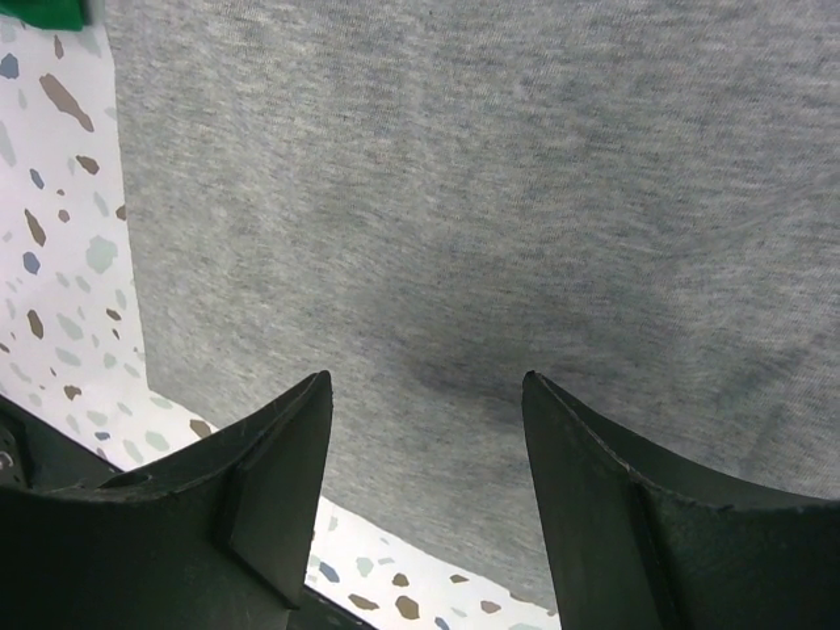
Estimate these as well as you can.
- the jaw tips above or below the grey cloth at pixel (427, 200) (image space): below
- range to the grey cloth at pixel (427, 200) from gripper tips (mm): 52
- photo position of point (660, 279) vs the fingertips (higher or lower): higher
